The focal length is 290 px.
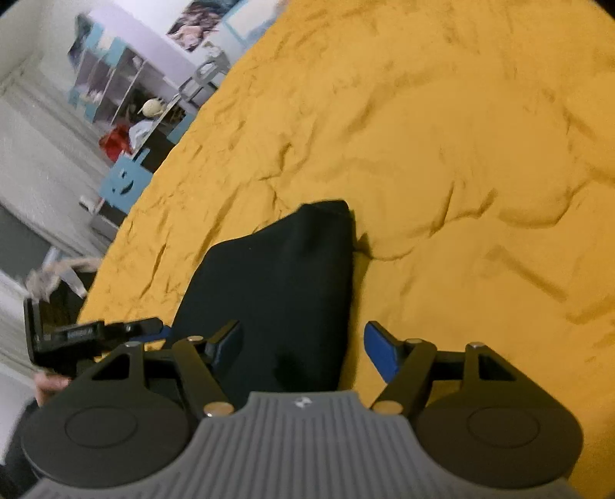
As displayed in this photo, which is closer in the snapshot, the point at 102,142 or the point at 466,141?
the point at 466,141

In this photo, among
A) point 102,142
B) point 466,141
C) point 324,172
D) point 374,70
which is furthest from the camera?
point 102,142

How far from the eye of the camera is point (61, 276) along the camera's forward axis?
5.424ft

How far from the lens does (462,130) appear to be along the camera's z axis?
8.28 inches

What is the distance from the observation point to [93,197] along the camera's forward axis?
6.869 feet

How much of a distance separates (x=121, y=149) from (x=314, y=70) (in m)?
2.292

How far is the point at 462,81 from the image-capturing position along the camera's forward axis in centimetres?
23.7

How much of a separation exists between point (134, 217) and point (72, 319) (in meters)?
1.401

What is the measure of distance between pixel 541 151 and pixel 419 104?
15.5 centimetres

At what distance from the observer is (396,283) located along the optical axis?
18.8cm

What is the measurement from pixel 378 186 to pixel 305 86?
461mm

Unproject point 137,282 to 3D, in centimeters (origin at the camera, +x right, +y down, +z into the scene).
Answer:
(-37.3, 5.0, 57.9)

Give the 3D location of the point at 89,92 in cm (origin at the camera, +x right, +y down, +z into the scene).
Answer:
(-190.9, -150.1, 172.3)

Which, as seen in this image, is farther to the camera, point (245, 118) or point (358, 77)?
point (245, 118)

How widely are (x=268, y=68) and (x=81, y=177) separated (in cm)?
218.0

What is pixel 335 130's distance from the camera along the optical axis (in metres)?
0.354

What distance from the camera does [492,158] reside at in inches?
7.03

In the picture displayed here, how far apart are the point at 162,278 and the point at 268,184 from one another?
0.265 m

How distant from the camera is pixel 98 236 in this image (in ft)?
6.937

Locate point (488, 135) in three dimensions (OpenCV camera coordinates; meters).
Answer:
(0.154, -0.105, 0.190)

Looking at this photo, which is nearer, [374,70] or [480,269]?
[480,269]

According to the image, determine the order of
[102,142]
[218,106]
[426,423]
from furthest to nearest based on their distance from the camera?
[102,142] → [218,106] → [426,423]

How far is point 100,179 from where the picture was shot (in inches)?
84.57
